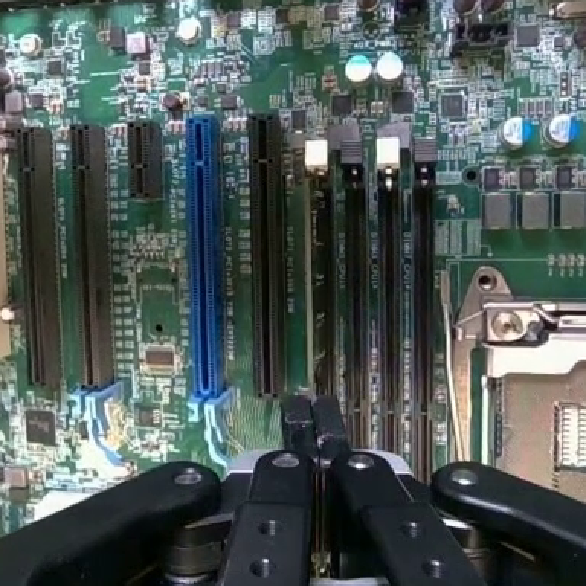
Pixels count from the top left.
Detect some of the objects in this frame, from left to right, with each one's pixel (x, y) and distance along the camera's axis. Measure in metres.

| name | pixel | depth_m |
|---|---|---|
| black RAM slot | [35, 145] | 0.203 |
| black RAM slot | [89, 142] | 0.198 |
| blue PCIe slot | [203, 133] | 0.188 |
| black RAM slot | [266, 139] | 0.187 |
| silver cylindrical capacitor | [389, 70] | 0.177 |
| black RAM slot | [389, 189] | 0.181 |
| silver cylindrical capacitor | [515, 133] | 0.172 |
| silver cylindrical capacitor | [559, 132] | 0.169 |

